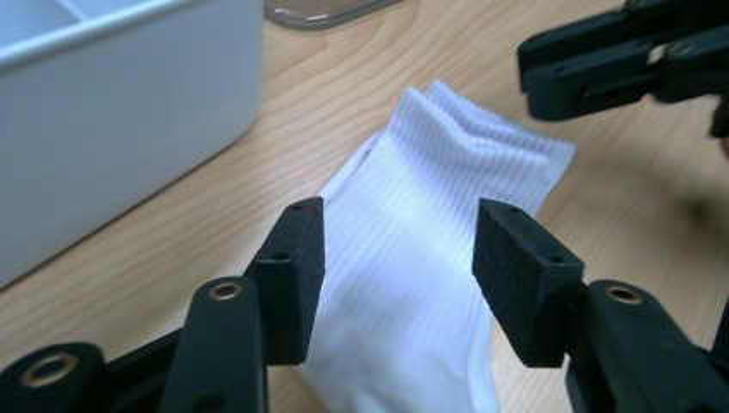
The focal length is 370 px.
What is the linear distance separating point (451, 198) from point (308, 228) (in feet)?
0.585

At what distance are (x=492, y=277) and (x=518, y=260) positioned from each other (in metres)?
0.015

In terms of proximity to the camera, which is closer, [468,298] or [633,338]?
[633,338]

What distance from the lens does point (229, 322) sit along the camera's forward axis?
0.063 metres

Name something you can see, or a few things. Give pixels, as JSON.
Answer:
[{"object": "sock", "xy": [447, 162]}]

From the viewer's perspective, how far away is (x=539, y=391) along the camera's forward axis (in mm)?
209

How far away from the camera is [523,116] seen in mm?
309

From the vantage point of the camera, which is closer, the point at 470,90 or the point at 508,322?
the point at 508,322

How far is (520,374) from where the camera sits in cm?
21.2

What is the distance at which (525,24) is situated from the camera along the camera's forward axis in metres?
0.365

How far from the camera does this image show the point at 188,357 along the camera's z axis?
5.5cm

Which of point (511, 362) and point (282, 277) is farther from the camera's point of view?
point (511, 362)

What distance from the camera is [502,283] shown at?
0.298 ft

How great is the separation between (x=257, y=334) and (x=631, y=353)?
58mm

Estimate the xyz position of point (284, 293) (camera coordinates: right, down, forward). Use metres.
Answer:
(-0.017, 0.018, 0.078)

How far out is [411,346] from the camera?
0.203 m

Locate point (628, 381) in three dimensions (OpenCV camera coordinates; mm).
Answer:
(37, 25, 53)
